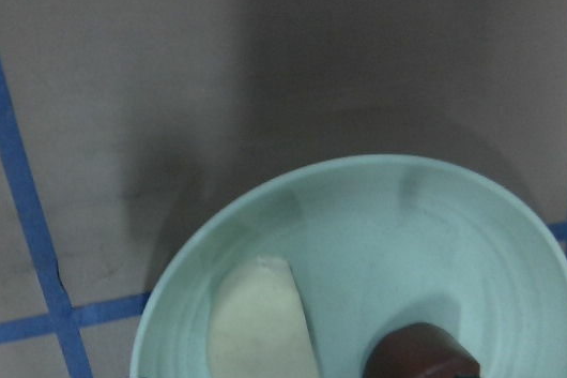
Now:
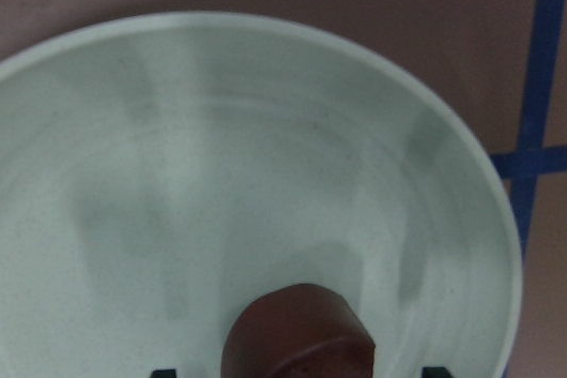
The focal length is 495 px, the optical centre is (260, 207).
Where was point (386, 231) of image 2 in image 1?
[477, 283]
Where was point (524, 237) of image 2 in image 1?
out of view
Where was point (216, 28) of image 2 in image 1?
[374, 163]
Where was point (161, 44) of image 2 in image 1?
[338, 173]
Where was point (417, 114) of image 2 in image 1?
[499, 204]
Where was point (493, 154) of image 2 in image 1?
[552, 224]
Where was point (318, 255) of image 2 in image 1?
[427, 301]
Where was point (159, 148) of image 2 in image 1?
[322, 232]
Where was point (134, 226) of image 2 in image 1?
[302, 285]
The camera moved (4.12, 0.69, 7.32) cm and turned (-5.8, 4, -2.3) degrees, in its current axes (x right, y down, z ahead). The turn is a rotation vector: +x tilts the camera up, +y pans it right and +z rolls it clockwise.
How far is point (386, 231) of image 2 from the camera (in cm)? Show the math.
Same point in image 1: (477, 283)
Lens distortion: small
Corrected for the turn = (477, 283) rotated by (5.8, -4, 2.3) degrees = (433, 239)
Disparity in x = 433 - 386 = 47 px
Pixels from centre = 433 - 260 = 173 px
Depth = (focal length × move right - pixels from centre × move ahead) / disparity = (495 × 4.12 - 173 × 7.32) / 47 = (2039.4 - 1266.36) / 47 = 773.04 / 47 = 16.4 cm
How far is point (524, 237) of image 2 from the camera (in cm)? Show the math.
Same point in image 1: out of view, so can't triangulate
Depth ≈ 18.2 cm
